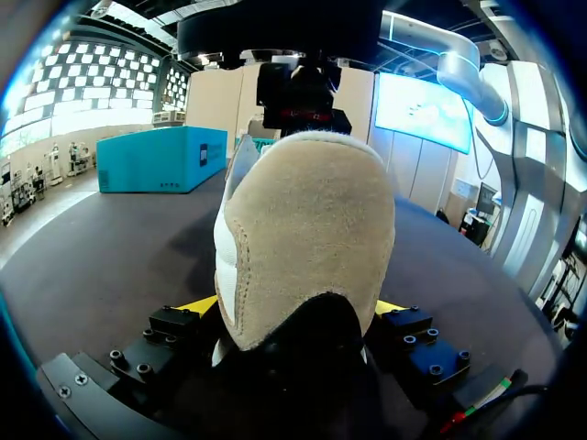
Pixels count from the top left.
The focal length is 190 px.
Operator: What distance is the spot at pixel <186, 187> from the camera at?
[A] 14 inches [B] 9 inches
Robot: [A] 14 inches
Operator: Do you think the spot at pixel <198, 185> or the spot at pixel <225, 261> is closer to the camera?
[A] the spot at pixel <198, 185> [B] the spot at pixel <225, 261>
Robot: [B] the spot at pixel <225, 261>
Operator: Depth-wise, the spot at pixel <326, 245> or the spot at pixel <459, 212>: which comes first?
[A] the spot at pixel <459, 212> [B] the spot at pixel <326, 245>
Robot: [B] the spot at pixel <326, 245>
